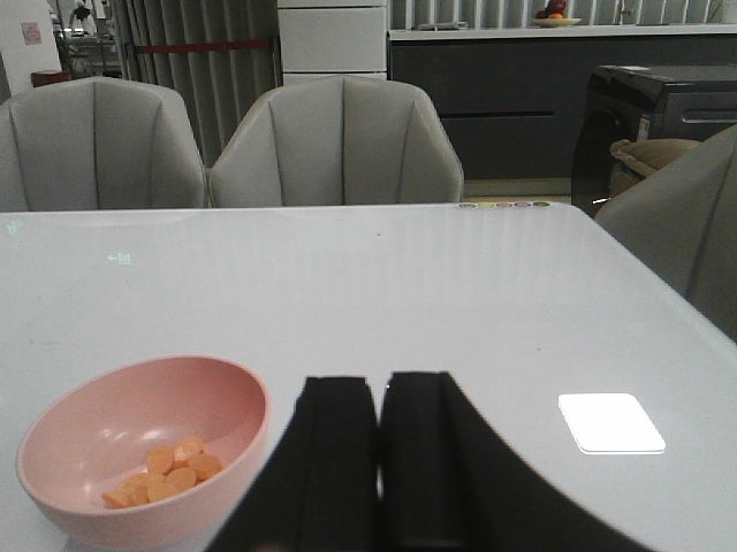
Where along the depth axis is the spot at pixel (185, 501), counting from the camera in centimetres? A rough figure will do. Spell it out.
Twenty-seven centimetres

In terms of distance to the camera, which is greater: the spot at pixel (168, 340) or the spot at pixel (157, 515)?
The spot at pixel (168, 340)

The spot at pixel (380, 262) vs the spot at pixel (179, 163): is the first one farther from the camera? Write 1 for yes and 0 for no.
0

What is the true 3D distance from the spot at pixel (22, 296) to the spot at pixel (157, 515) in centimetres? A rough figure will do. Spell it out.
Forty-five centimetres

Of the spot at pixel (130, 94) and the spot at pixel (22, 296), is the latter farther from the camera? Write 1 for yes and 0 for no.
0

